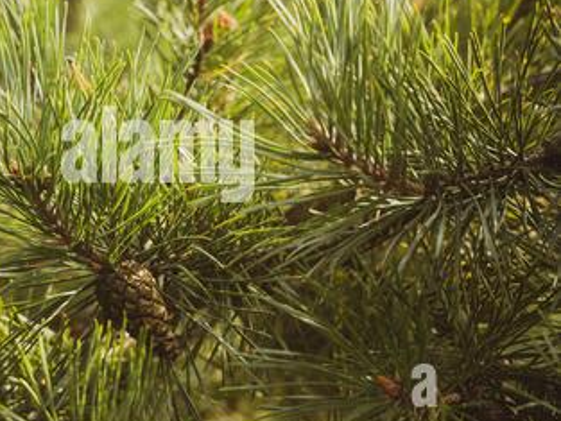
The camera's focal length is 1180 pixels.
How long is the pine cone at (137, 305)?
close to 4.7 cm
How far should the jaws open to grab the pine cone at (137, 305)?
2.4 cm
